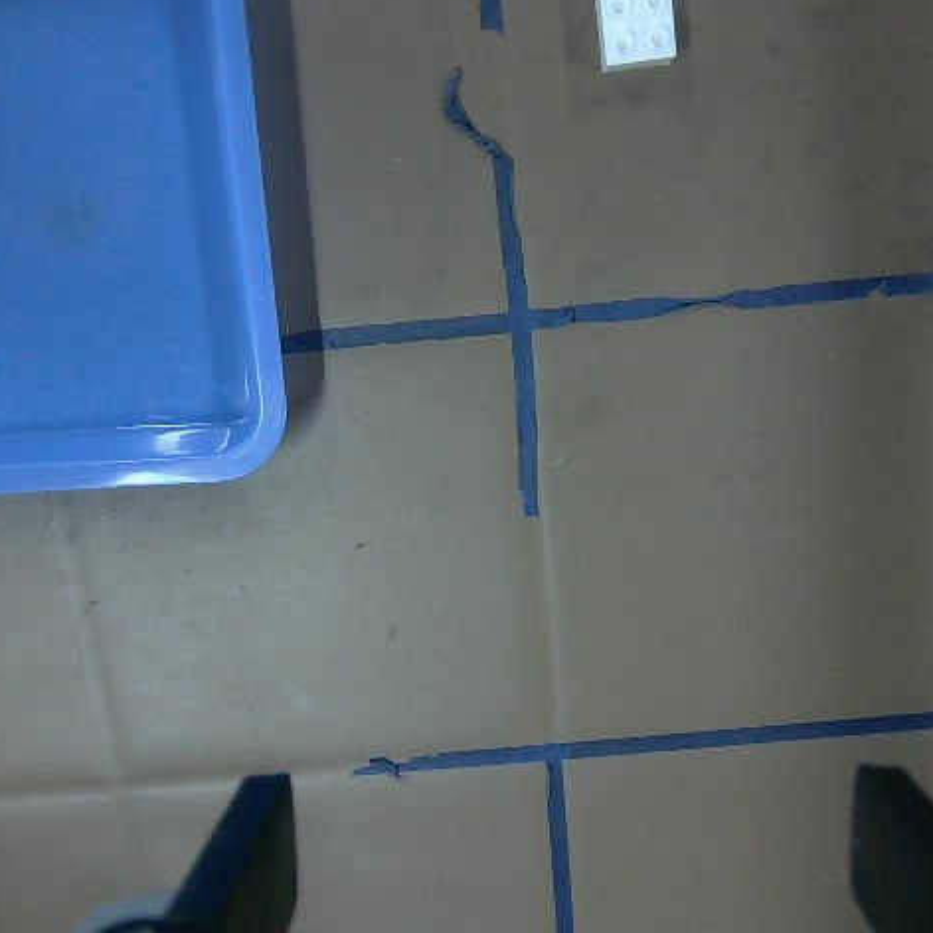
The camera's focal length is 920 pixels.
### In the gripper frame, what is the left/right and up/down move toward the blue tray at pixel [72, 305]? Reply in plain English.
Move the gripper 22.5 centimeters to the left and 10.0 centimeters up.

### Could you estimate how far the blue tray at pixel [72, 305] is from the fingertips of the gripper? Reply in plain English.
Something like 39.5 centimeters.

